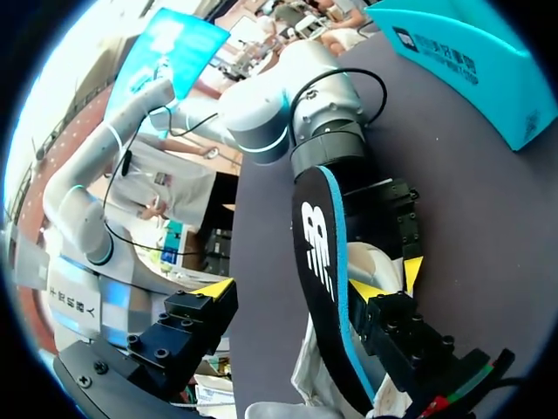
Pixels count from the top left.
distance point (173, 322) to the insole at (318, 261):
84 mm
the insole at (318, 261) z-depth:
101 mm
range to point (272, 72):
223 mm
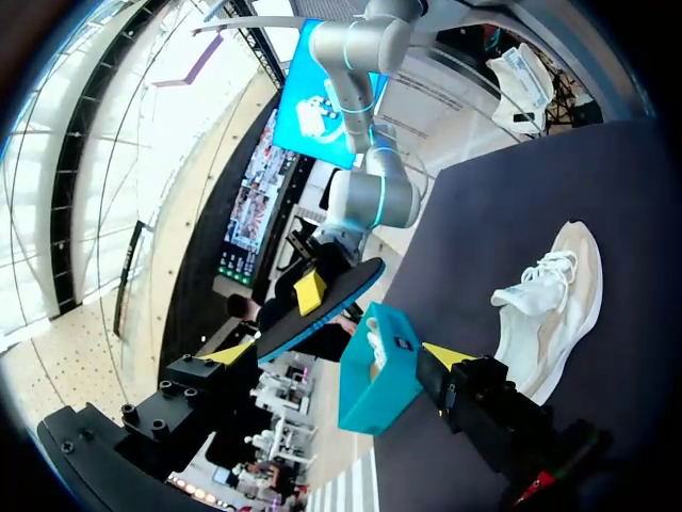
distance point (268, 194) to point (198, 206):
2280 mm
the insole at (325, 307) z-depth:
174 mm
range to point (268, 194):
6638 mm
